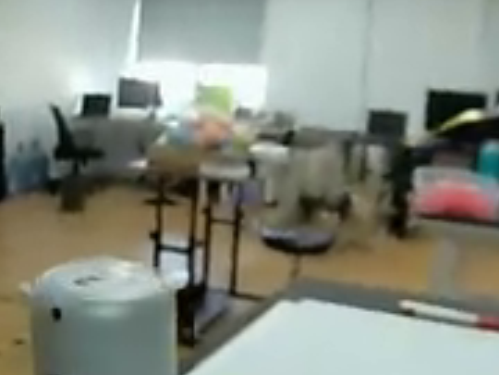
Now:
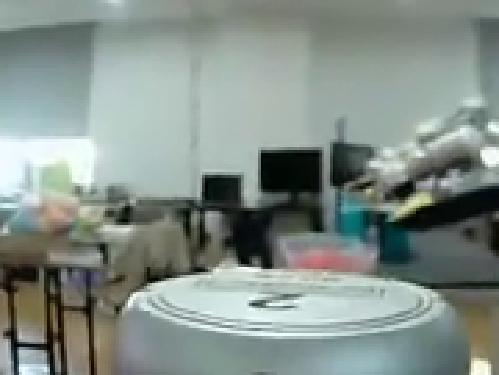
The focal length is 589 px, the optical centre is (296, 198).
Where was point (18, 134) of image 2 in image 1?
[192, 57]
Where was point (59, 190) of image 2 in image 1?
[217, 108]
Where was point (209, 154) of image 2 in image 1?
[377, 89]
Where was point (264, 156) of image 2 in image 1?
[432, 96]
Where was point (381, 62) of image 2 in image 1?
out of view
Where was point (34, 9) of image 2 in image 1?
out of view
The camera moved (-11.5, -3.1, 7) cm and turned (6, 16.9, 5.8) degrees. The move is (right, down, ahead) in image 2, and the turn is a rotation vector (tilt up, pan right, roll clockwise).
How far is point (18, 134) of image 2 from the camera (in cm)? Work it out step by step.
Same point in image 1: (192, 57)
Lens distortion: too large to triangulate
Estimated depth ≈ 478.6 cm
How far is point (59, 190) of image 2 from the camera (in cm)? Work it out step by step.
Same point in image 1: (217, 108)
Lens distortion: too large to triangulate
Estimated depth ≈ 220.9 cm
